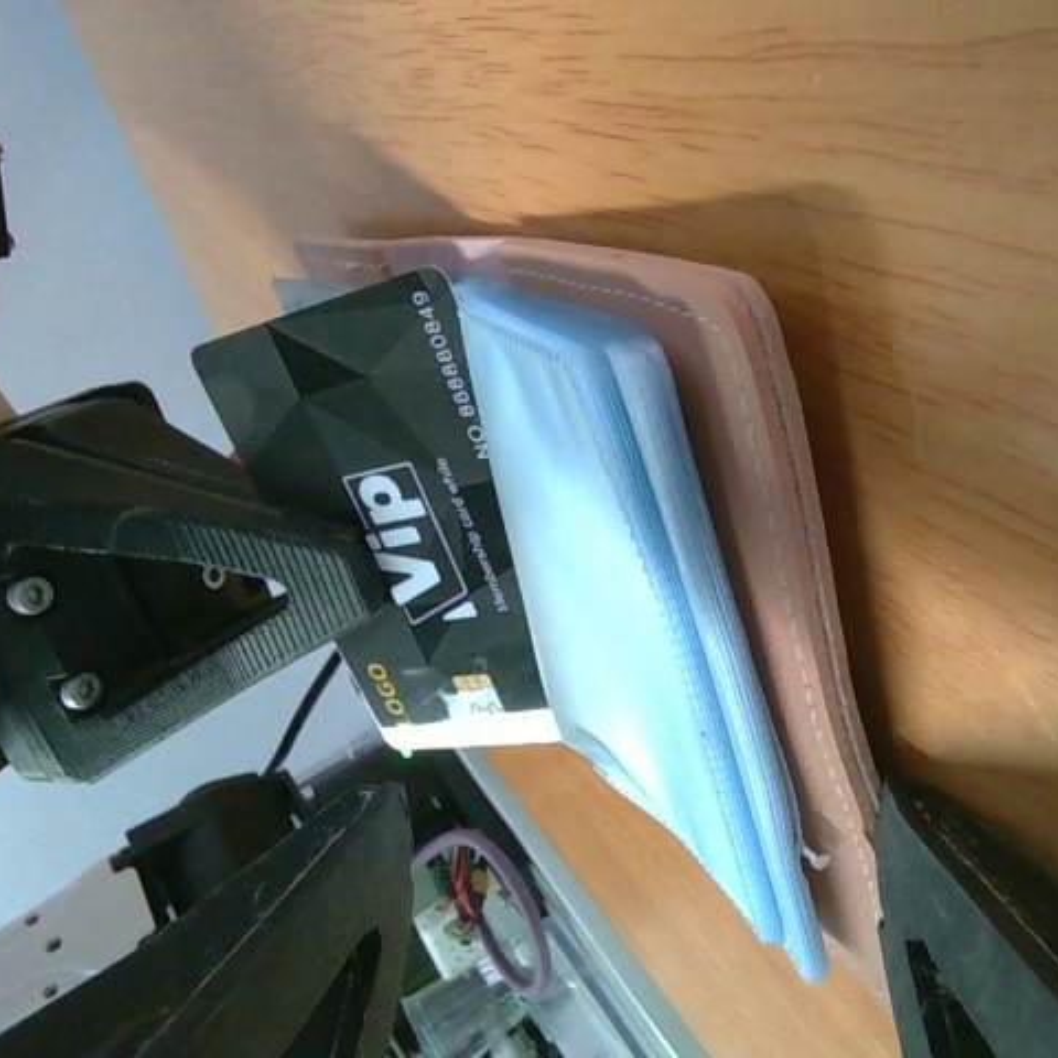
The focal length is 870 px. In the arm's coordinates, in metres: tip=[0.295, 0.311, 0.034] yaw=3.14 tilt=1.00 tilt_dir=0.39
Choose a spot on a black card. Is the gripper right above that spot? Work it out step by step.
Black card: pixel (344, 397)
Where the gripper would land: (747, 762)
Gap right in the picture ≈ -0.086 m
Gap up in the picture ≈ 0.006 m
Picture right, in the arm's axes = (cos(yaw), sin(yaw)) = (cos(3.14), sin(3.14)) = (-1.000, 0.002)
Picture up, in the arm's axes = (-sin(yaw), cos(yaw)) = (-0.002, -1.000)
Move = gap right · picture right + gap up · picture up = -0.086 · (-1.000, 0.002) + 0.006 · (-0.002, -1.000) = (0.086, -0.006) m
New position = tip + move = (0.295, 0.311) + (0.086, -0.006) = (0.381, 0.305) m
Distance to move = √(0.086² + (-0.006)²) = 0.086 m
Lined up (within 0.02 m)? 0.086 ≥ 0.02, so no
